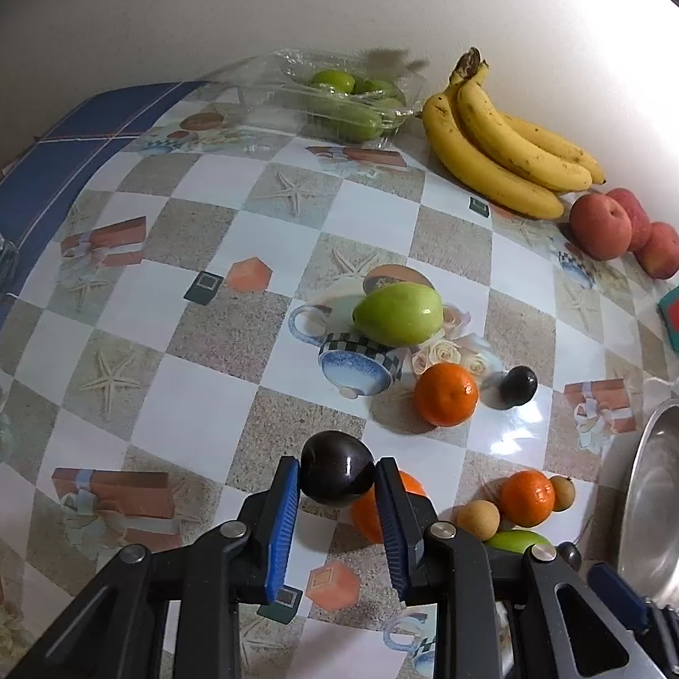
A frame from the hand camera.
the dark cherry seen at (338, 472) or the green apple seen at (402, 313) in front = the dark cherry
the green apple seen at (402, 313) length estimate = 2.1 inches
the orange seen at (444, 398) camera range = 7.0 inches
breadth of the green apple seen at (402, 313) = 1.5 inches
